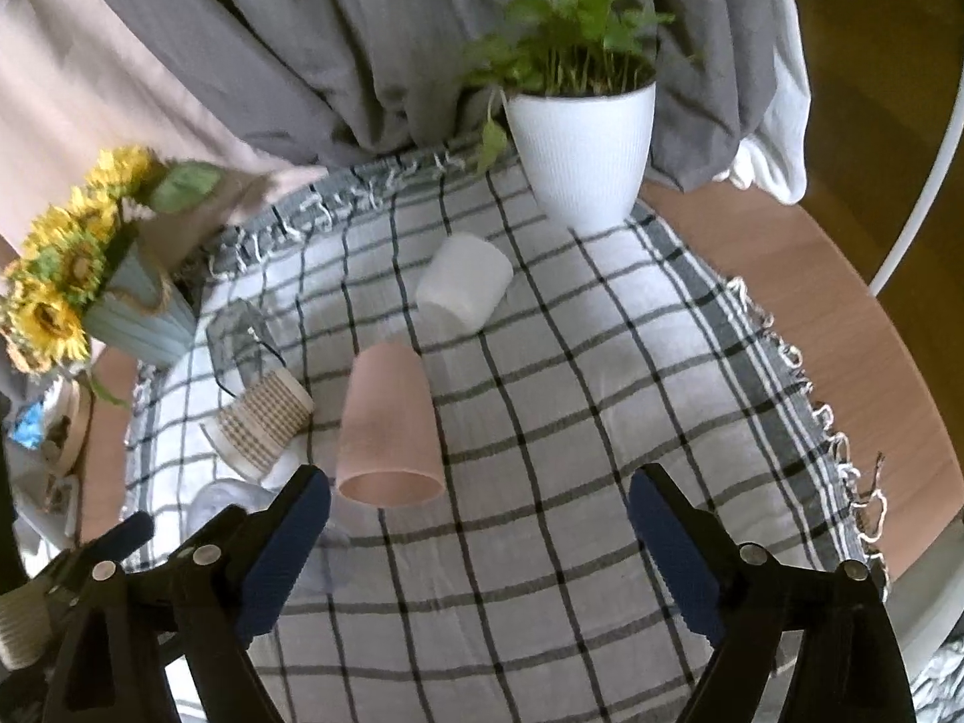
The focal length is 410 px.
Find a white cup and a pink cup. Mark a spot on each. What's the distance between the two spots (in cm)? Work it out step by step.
White cup: at (466, 277), depth ≈ 31.8 cm
Pink cup: at (389, 464), depth ≈ 23.8 cm
Gap in the image plane ≈ 13.3 cm
Depth gap = 31.8 - 23.8 = 8.0 cm
Total distance = sqrt(gap in the image plane^2 + depth gap^2) = sqrt(13.3^2 + 8.0^2) = 15.5 cm
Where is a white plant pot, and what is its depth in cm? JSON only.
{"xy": [581, 150], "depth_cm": 30.3}
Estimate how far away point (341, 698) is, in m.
0.217
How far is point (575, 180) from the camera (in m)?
0.336
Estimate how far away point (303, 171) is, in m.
0.498
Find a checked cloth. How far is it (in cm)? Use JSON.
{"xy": [497, 621], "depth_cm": 23.5}
